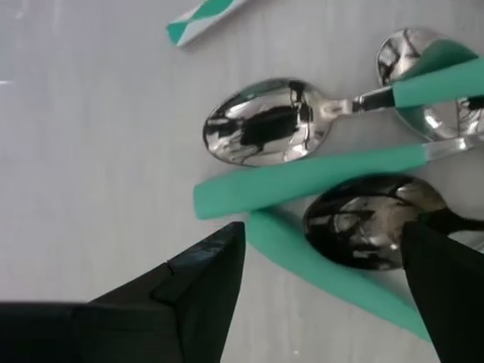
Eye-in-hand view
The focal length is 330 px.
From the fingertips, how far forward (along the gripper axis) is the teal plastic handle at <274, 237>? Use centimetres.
3.8 cm
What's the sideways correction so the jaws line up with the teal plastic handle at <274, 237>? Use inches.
left 0.7 in
